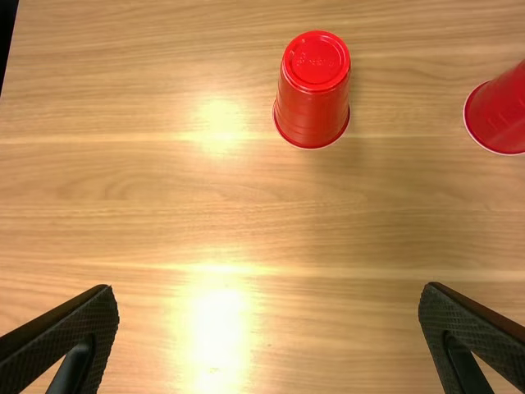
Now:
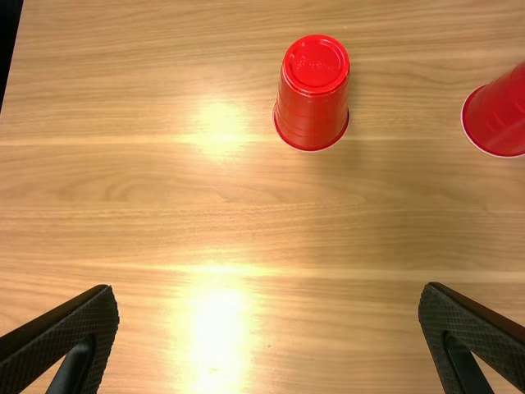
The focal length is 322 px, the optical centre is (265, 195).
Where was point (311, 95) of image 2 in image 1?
[311, 92]
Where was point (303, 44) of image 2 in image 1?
[303, 41]
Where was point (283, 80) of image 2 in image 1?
[283, 77]
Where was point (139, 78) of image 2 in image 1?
[138, 75]
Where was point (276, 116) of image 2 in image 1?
[275, 114]
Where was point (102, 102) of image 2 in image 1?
[100, 99]
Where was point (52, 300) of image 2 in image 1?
[52, 300]
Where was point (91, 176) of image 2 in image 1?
[89, 175]
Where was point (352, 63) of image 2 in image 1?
[353, 59]
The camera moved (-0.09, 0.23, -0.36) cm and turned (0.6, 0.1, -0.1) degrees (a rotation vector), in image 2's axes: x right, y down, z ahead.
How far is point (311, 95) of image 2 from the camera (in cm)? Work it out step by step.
Same point in image 1: (311, 92)
Lens distortion: small
Without the rotation = (311, 92) rotated by (-0.6, -0.1, 0.1) degrees = (310, 96)
Parallax in x = 310 − 311 = -1 px, too small to triangulate
Depth ≈ 29.5 cm
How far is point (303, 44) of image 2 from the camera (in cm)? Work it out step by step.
Same point in image 1: (303, 41)
Lens distortion: small
Without the rotation = (303, 41) rotated by (-0.6, -0.1, 0.1) degrees = (303, 45)
Parallax in y = 45 − 44 = 1 px, too small to triangulate
Depth ≈ 30.0 cm
